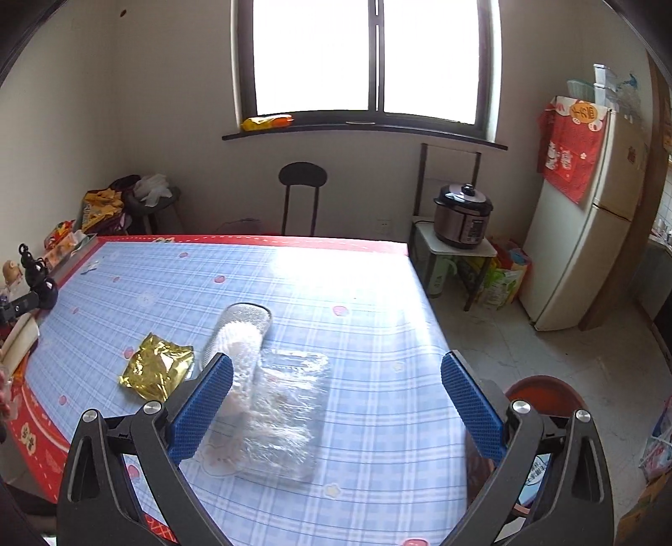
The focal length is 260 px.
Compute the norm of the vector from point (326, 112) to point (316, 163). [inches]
11.8 in.

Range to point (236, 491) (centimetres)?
20.8 cm.

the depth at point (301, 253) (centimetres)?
58.2 cm.

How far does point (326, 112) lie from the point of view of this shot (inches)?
46.2 in.

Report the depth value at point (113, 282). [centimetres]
51.2 cm.

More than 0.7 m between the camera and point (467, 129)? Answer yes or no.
Yes.

